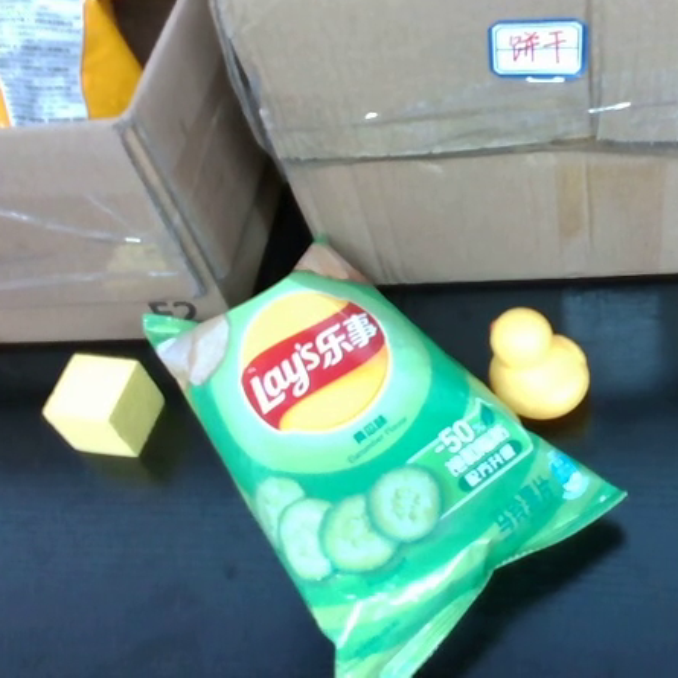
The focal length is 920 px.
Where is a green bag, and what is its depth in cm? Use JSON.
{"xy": [393, 483], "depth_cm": 37.4}
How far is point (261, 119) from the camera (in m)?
0.42
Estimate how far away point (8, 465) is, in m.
0.47
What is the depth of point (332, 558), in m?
0.36
